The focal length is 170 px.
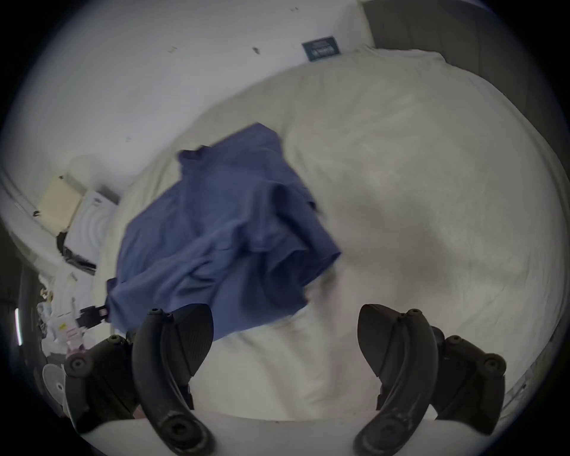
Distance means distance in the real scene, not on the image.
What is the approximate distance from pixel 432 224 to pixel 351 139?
139mm

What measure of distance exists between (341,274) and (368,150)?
143mm

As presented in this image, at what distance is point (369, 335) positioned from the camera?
0.076m

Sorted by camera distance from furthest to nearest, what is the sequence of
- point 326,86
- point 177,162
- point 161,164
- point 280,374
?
point 161,164 → point 177,162 → point 326,86 → point 280,374

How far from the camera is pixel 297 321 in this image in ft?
0.426

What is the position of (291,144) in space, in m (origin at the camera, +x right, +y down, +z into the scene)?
(0.009, -0.122, 0.225)

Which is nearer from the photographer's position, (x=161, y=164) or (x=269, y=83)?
(x=269, y=83)

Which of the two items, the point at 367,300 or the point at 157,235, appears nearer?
the point at 367,300

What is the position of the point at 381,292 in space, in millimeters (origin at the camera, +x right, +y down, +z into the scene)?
(77, 51, 114)

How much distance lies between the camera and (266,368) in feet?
0.390

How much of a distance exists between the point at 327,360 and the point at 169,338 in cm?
11.7

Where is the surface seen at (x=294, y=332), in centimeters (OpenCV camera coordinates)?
(0.8, 8.9, 12.6)

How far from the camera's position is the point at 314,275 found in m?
0.141

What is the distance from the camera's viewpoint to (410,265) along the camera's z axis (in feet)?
0.365

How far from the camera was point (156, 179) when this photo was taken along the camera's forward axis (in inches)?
18.97

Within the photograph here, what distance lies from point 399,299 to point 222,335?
0.563ft

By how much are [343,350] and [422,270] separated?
90mm

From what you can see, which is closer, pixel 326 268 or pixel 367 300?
pixel 367 300

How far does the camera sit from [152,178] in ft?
1.717

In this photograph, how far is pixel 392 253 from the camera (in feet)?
0.400

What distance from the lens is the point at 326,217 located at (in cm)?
15.9

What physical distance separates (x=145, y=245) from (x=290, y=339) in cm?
35.5

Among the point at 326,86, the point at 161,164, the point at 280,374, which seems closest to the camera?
the point at 280,374
